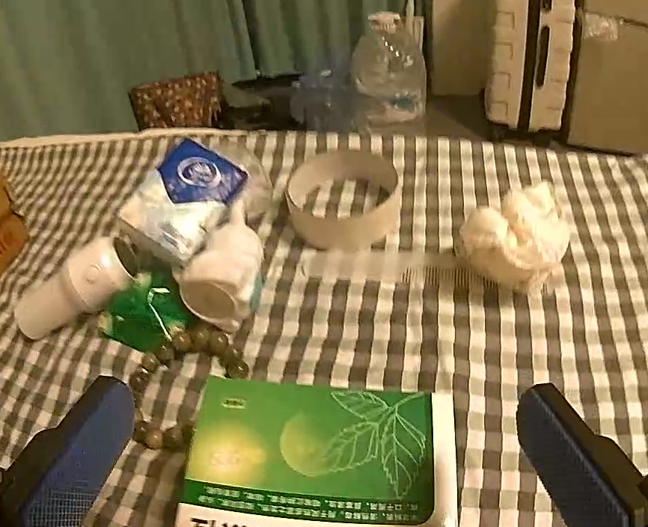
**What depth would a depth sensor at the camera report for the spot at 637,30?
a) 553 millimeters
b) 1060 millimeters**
b

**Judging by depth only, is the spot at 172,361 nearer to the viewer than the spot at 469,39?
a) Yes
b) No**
a

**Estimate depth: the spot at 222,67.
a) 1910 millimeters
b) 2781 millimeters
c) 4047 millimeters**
a

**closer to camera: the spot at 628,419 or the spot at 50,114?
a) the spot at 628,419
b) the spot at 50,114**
a

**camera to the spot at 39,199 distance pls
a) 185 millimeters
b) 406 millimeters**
b

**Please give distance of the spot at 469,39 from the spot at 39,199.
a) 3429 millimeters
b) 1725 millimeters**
b

